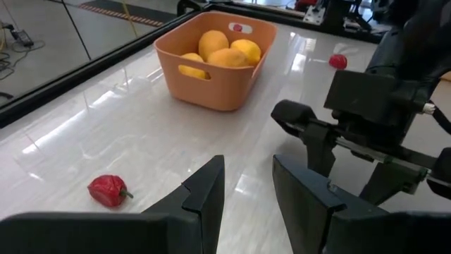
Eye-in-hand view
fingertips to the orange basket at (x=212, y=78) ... left: 3 centimetres; up: 2 centimetres; forward: 21 centimetres
